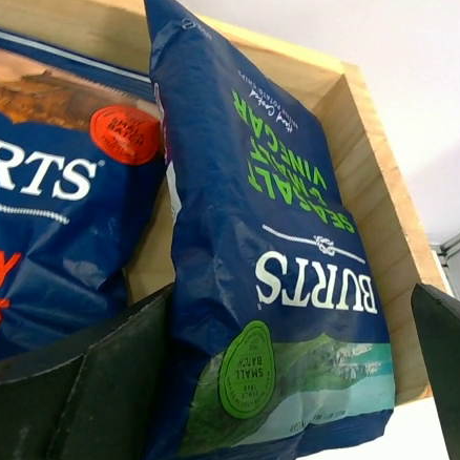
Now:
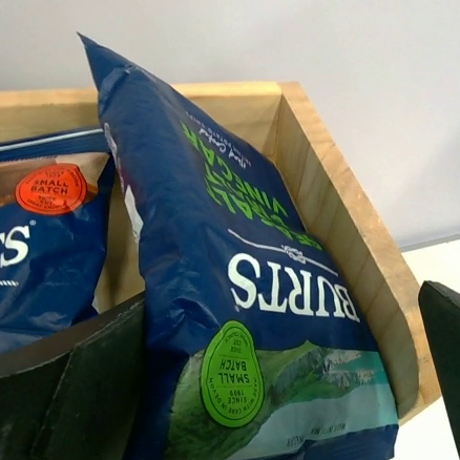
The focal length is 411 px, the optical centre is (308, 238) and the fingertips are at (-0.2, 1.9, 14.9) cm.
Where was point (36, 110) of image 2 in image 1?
[105, 10]
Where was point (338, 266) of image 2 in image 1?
[367, 251]
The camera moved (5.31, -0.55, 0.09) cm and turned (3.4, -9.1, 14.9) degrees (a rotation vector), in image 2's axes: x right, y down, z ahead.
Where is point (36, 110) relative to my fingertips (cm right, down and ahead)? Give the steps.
In image 1: (105, 10)
Lens distortion: small
Without the rotation = (105, 10) rotated by (-3.4, 9.1, -14.9) degrees = (142, 101)
Disparity in x = 142 - 36 = 106 px
Pixels from centre = 142 - 308 = -166 px
Depth = (focal length * move right - pixels from centre * move ahead) / disparity = (411 * 5.31 - (-166) * 0.09) / 106 = (2182.41 - (-14.94)) / 106 = 2197.35 / 106 = 20.7 cm
Right of the camera: about -13.9 cm
Down from the camera: about -6.5 cm
From the fingertips = (right, down, depth) - fingertips = (-13.9, -6.5, 20.7) - (-0.2, 1.9, 14.9) = (-13.7, -8.4, 5.8) cm
Would the fingertips close on that exact spot? no
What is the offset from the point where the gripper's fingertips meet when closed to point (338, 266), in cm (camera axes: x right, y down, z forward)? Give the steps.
In image 1: (367, 251)
Lens distortion: small
Without the rotation = (367, 251) rotated by (-3.4, 9.1, -14.9) degrees = (440, 251)
Disparity in x = 440 - 338 = 102 px
Pixels from centre = 440 - 308 = 132 px
Depth = (focal length * move right - pixels from centre * move ahead) / disparity = (411 * 5.31 - 132 * 0.09) / 102 = (2182.41 - 11.88) / 102 = 2170.53 / 102 = 21.3 cm
Right of the camera = (x - centre x) * depth / focal length = (338 - 308) * 21.3 / 411 = 1.6 cm
Down from the camera = (y - centre y) * depth / focal length = (266 - 238) * 21.3 / 411 = 1.5 cm
From the fingertips = (right, down, depth) - fingertips = (1.6, 1.5, 21.3) - (-0.2, 1.9, 14.9) = (1.8, -0.4, 6.4) cm
Would the fingertips close on that exact spot? no
